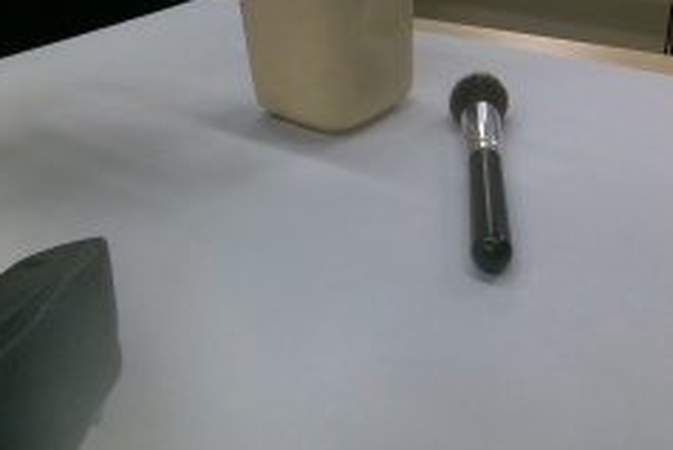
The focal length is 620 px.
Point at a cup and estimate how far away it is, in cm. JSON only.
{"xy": [326, 21], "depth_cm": 32.0}
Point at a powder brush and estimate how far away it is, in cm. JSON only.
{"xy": [484, 182], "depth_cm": 27.3}
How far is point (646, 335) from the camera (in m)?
0.210
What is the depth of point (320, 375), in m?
0.207
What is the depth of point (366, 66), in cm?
34.5
